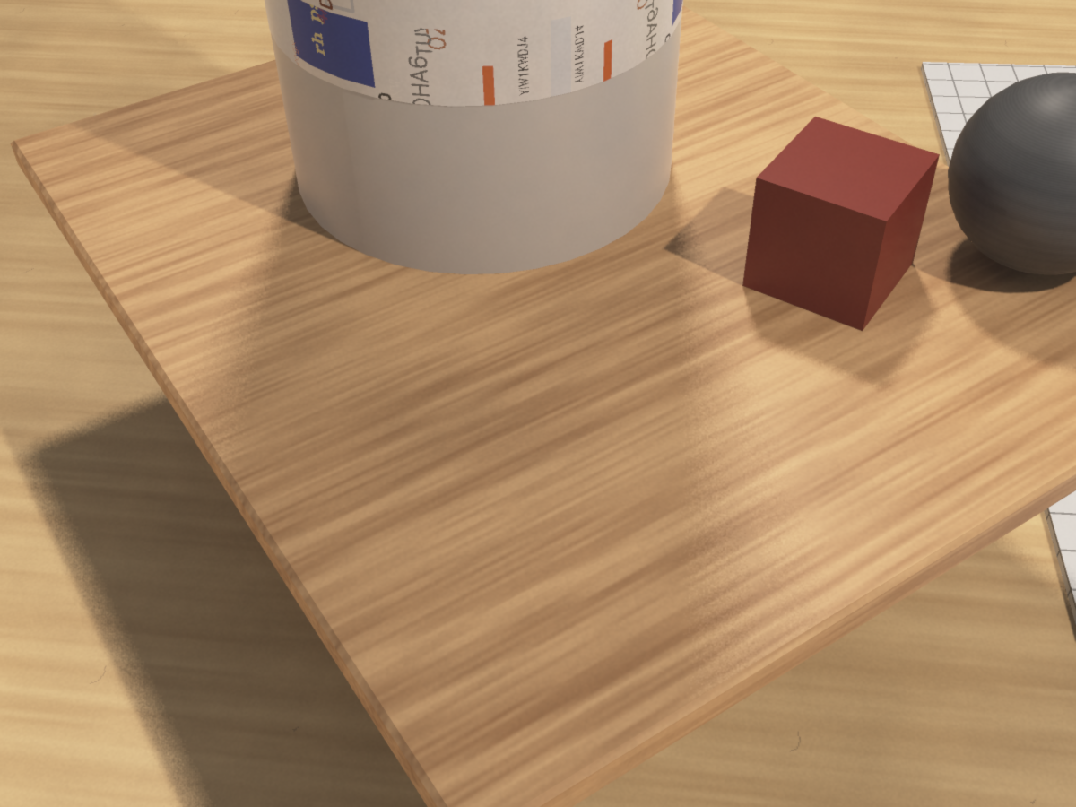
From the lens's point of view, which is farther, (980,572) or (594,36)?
(980,572)

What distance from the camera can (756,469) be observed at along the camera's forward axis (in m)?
0.217

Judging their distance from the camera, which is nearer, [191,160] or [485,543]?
[485,543]

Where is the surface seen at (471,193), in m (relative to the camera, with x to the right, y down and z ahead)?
(-0.013, -0.042, 0.244)

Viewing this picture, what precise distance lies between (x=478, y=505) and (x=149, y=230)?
11.1 centimetres

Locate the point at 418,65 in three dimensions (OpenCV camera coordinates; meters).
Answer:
(-0.022, -0.062, 0.225)

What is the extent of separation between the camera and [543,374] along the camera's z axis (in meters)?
0.235

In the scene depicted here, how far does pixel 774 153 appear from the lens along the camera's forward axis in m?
0.289

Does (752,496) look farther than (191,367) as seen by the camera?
No

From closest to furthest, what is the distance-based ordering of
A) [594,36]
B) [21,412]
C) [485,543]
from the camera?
[485,543] < [594,36] < [21,412]

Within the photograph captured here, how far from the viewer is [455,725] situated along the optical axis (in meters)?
0.181

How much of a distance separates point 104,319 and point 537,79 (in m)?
0.186

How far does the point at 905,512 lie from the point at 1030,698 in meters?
0.083

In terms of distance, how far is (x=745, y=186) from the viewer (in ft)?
0.918

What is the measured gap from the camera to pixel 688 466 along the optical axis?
0.713ft

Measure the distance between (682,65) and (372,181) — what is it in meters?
0.110

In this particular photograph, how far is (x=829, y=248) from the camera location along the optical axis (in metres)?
0.235

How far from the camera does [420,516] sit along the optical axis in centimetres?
21.0

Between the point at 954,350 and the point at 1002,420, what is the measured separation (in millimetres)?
20

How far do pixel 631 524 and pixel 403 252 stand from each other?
8.5 centimetres

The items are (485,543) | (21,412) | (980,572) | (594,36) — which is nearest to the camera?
(485,543)

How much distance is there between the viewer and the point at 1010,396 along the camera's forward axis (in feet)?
0.751

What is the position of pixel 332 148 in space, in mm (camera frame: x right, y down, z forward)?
(-42, -52, 249)
